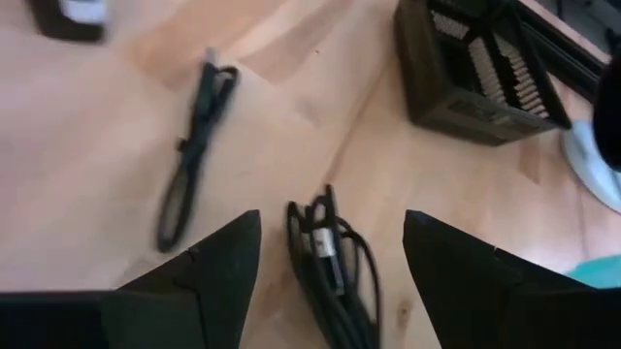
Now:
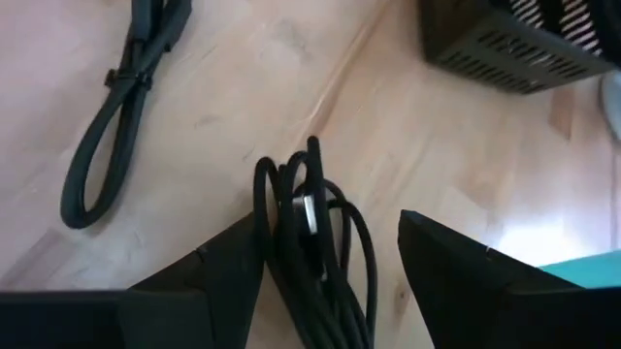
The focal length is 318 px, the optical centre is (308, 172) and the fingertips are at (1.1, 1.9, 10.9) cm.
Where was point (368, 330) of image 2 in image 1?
[377, 335]
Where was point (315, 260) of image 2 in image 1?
[334, 277]
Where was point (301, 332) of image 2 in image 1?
[325, 332]
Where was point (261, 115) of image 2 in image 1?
[287, 169]
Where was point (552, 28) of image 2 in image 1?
[510, 95]
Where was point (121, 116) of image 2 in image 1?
[188, 174]
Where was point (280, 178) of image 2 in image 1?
[303, 215]
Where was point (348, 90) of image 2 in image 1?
[352, 148]
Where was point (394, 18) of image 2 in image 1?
[384, 91]
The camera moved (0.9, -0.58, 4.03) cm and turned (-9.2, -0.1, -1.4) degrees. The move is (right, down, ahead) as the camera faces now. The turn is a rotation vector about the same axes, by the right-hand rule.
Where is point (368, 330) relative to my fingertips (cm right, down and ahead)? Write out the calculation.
Same point in image 1: (377, 335)
Lens distortion: small
With the camera's turn undone = (377, 335) rotated by (9.2, 0.1, 1.4) degrees = (370, 276)
Disparity in y = 276 − 330 = -54 px
Pixels from centre = 276 − 172 = 104 px
Depth = (focal length × move down − pixels from centre × move ahead) / disparity = (318 × (-0.58) − 104 × 4.03) / (-54) = (-184.44 − 419.12) / (-54) = -603.56 / (-54) = 11.2 cm
Right of the camera = (x − centre x) × depth / focal length = (368 − 308) × 11.2 / 318 = 2.1 cm
Down from the camera = (y − centre y) × depth / focal length = (330 − 172) × 11.2 / 318 = 5.6 cm
From the fingertips = (right, down, depth) − fingertips = (2.1, 5.6, 11.2) − (1.1, 1.9, 10.9) = (1.0, 3.7, 0.3) cm
Is that point where the fingertips would close? no
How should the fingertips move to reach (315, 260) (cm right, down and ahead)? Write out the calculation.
Same point in image 1: (334, 277)
Lens distortion: small
With the camera's turn undone = (334, 277) rotated by (9.2, 0.1, 1.4) degrees = (332, 223)
Disparity in y = 223 − 260 = -37 px
Pixels from centre = 223 − 172 = 51 px
Depth = (focal length × move down − pixels from centre × move ahead) / disparity = (318 × (-0.58) − 51 × 4.03) / (-37) = (-184.44 − 205.53) / (-37) = -389.97 / (-37) = 10.5 cm
Right of the camera = (x − centre x) × depth / focal length = (315 − 308) × 10.5 / 318 = 0.2 cm
Down from the camera = (y − centre y) × depth / focal length = (260 − 172) × 10.5 / 318 = 2.9 cm
From the fingertips = (right, down, depth) − fingertips = (0.2, 2.9, 10.5) − (1.1, 1.9, 10.9) = (-0.9, 1.0, -0.4) cm
Is that point where the fingertips would close? yes
